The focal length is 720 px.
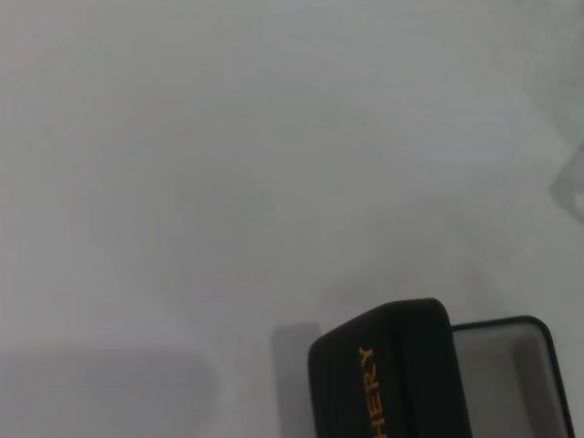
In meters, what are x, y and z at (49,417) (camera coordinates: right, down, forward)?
(-0.120, 0.098, 0.354)

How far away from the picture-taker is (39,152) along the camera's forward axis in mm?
394

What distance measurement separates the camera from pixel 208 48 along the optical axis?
1.375 ft

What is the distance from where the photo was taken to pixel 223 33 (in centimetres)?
42.2

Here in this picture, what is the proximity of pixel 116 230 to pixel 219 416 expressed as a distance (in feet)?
0.365

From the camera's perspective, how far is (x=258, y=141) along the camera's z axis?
406 mm

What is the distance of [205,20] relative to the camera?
0.424m

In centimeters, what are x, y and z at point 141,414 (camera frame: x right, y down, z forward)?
(-7.5, 9.8, 35.8)

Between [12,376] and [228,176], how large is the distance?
0.499 feet

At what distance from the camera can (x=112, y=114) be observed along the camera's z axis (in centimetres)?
40.4

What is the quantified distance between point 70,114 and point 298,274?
155 millimetres

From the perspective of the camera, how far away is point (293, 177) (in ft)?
1.317

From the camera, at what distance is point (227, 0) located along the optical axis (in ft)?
1.406

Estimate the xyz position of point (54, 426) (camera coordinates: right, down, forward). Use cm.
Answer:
(-11.7, 10.2, 35.3)

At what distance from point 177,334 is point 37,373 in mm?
72

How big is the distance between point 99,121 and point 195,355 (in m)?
0.141

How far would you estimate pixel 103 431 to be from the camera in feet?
1.162

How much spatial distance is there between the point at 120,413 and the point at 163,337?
42 mm
